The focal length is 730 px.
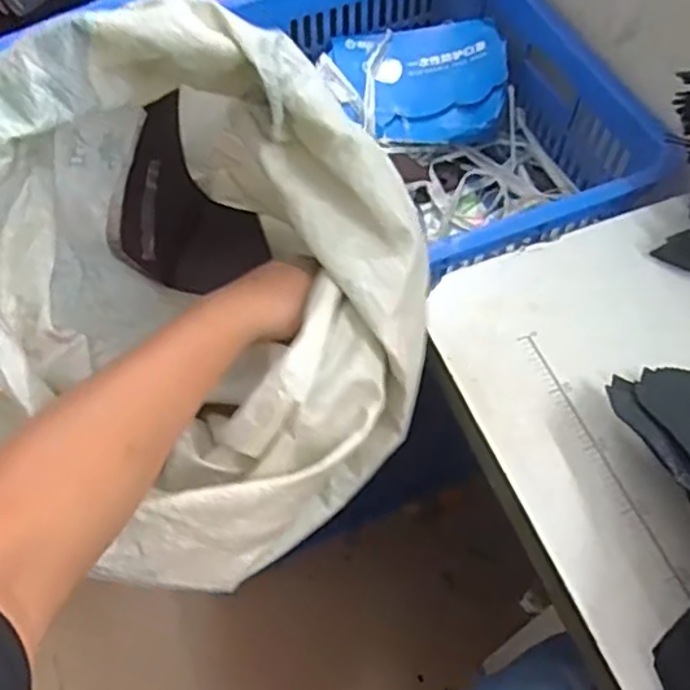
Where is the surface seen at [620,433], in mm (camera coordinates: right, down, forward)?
(201, 65, 529)

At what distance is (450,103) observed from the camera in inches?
32.46

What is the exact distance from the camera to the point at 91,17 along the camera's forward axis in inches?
16.76

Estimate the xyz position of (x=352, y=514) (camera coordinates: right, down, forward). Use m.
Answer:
(0.011, 0.270, 1.157)

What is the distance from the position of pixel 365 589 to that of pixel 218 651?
0.790ft

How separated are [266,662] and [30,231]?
80.2cm

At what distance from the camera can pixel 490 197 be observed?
2.699 ft

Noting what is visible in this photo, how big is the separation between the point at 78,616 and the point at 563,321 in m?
0.823

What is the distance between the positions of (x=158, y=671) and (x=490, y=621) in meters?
0.507

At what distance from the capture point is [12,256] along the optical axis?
1.764 feet

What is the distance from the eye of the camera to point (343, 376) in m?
0.504

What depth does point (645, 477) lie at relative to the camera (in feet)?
1.681

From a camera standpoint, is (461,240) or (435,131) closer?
(461,240)

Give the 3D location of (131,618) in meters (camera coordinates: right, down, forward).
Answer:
(-0.310, 0.397, 1.057)

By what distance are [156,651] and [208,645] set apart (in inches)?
2.93

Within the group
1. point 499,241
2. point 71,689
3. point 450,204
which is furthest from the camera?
point 71,689

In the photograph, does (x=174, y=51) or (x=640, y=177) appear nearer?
(x=174, y=51)

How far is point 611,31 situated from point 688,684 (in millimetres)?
587

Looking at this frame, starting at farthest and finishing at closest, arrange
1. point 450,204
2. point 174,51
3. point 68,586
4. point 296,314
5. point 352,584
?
point 352,584 → point 450,204 → point 296,314 → point 174,51 → point 68,586

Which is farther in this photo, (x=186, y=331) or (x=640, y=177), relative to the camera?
(x=640, y=177)

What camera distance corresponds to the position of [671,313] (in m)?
0.577

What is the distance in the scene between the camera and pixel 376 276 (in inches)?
19.77

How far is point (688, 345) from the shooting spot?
1.830ft
